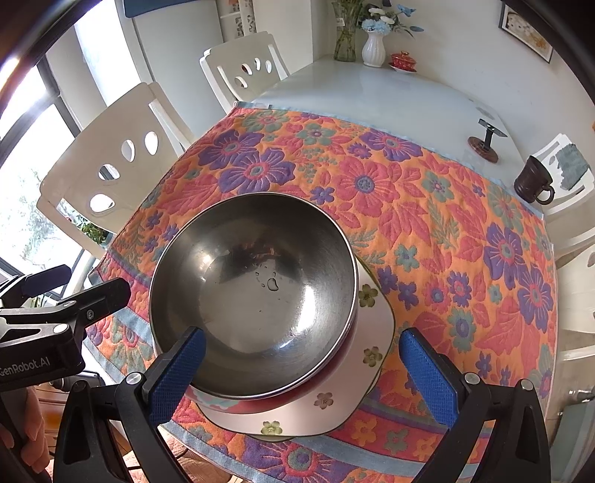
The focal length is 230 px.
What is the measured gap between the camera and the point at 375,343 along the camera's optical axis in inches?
6.73

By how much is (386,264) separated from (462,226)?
14.6cm

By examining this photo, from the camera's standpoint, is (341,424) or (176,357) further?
(341,424)

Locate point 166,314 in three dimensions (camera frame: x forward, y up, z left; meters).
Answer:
(0.122, -0.031, 0.082)

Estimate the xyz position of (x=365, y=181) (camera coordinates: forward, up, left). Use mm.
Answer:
(307, 119, -95)

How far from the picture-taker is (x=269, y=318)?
15.5 centimetres

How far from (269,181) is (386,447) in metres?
0.358

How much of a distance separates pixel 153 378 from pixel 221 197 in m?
0.282

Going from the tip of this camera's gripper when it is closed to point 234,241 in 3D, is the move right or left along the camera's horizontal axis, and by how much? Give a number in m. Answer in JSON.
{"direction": "left", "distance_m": 0.047}

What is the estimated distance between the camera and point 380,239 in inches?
10.38

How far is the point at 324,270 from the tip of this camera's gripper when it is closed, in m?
0.037

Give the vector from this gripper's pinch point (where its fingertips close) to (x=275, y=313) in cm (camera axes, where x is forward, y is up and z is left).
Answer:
(2.7, 0.2, 1.7)

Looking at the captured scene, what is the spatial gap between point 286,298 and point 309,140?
0.998ft

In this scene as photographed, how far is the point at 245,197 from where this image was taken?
5.57 inches

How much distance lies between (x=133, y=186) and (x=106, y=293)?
1.340ft

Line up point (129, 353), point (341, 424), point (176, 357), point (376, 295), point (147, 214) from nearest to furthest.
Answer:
point (176, 357) < point (341, 424) < point (376, 295) < point (129, 353) < point (147, 214)

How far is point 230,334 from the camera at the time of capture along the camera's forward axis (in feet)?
0.480

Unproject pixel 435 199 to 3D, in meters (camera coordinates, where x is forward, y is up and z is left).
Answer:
(0.288, 0.095, -0.202)

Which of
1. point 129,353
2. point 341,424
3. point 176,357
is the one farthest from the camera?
point 129,353

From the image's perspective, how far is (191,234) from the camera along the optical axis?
5.55 inches

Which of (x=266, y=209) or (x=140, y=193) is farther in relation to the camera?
(x=140, y=193)

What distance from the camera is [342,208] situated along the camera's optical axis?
0.284 m

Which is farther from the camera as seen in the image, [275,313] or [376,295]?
[376,295]

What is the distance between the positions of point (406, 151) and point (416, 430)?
1.355 ft

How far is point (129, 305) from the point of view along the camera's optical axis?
23.9 centimetres

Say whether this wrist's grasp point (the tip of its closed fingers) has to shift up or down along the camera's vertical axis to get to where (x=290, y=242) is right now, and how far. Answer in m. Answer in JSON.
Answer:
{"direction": "up", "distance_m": 0.051}

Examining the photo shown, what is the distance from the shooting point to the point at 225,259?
162mm
